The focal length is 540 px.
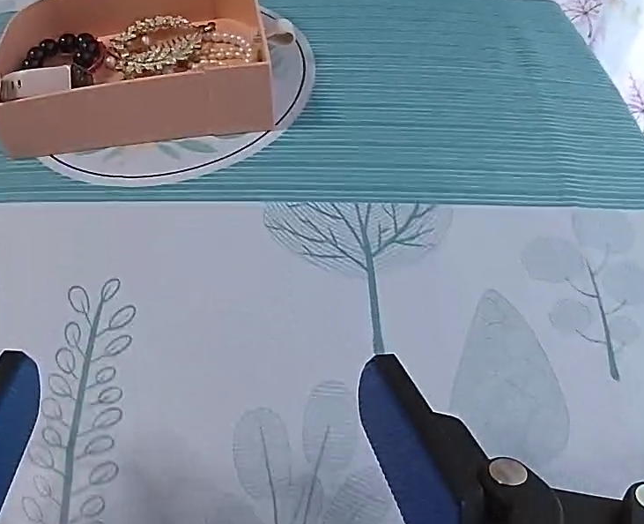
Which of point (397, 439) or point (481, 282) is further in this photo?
point (481, 282)

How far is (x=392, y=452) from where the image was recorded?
10.3 cm

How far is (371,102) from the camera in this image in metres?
0.328

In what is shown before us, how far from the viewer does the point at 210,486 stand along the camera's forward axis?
7.97 inches

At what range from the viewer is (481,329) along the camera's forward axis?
9.72 inches

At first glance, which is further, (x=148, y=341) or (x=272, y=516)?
(x=148, y=341)

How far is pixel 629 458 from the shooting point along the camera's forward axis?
0.212m

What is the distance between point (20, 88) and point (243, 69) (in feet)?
0.416

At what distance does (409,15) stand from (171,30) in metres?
0.183

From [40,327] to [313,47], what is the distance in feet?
0.843

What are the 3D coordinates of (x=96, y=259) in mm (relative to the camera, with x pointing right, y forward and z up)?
(-113, 257, 0)

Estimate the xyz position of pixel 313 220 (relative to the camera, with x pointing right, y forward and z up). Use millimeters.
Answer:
(-4, 276, 21)

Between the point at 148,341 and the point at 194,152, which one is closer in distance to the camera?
the point at 148,341

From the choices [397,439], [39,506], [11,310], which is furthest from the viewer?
[11,310]

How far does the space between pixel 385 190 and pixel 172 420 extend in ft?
0.526

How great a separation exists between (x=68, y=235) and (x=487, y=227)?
0.223 m

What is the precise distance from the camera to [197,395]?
0.734ft

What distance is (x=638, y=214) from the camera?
0.289m

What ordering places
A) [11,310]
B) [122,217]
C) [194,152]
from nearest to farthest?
[11,310] < [122,217] < [194,152]

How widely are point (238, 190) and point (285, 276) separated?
6.0cm

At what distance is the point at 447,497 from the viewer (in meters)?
0.080

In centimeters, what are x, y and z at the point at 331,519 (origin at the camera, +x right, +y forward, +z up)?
(0.8, 19.9, -10.1)

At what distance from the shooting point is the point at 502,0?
41.3 cm
